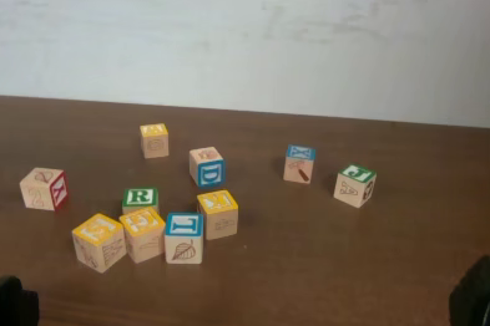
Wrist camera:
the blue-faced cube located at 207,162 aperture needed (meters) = 0.038
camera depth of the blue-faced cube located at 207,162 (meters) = 0.437
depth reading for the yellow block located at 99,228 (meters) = 0.332
